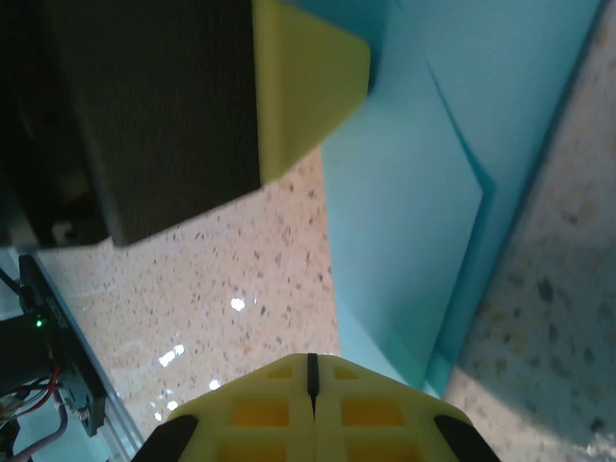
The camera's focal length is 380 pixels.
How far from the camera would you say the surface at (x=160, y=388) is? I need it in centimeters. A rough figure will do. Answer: Roughly 23 cm from the viewpoint.
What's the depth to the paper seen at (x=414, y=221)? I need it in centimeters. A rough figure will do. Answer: The depth is 10 cm.
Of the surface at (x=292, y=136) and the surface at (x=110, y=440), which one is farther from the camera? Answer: Probably the surface at (x=110, y=440).
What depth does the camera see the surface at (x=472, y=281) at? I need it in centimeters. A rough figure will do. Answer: That's 9 cm.
